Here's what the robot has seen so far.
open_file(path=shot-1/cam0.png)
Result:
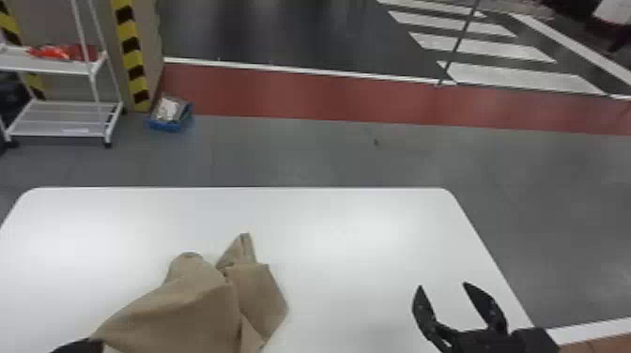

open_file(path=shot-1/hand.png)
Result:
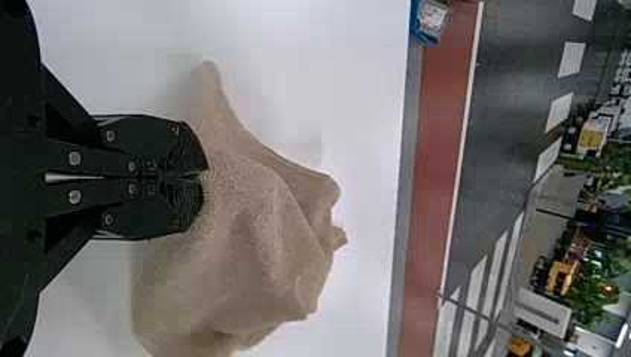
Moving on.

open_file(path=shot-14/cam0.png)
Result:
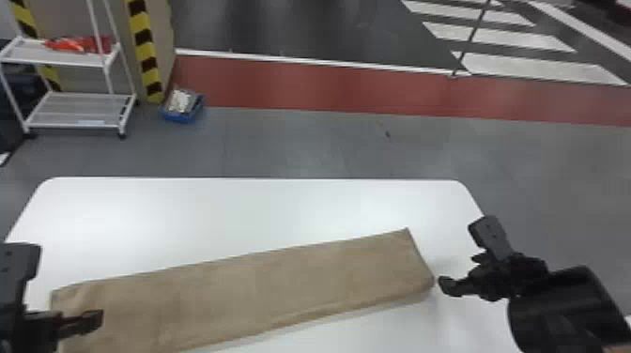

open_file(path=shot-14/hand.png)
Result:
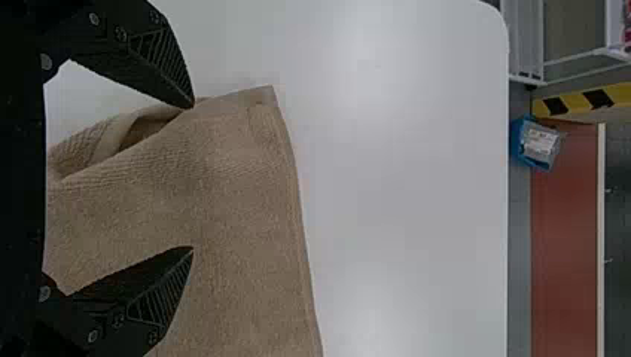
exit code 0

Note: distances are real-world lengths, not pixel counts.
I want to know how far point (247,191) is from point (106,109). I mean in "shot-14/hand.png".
11 cm
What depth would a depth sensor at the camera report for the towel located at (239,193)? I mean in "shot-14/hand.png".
24 cm
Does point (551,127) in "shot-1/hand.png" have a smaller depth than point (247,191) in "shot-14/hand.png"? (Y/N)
N
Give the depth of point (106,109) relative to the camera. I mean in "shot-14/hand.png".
21 cm
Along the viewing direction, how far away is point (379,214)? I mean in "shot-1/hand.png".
62 cm
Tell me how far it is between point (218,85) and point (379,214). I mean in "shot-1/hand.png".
40 cm
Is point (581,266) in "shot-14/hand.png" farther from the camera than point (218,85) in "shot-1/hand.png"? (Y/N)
Y
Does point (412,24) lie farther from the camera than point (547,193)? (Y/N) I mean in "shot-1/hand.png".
N
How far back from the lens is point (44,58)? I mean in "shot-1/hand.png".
24 cm
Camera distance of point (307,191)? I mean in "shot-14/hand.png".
28 cm
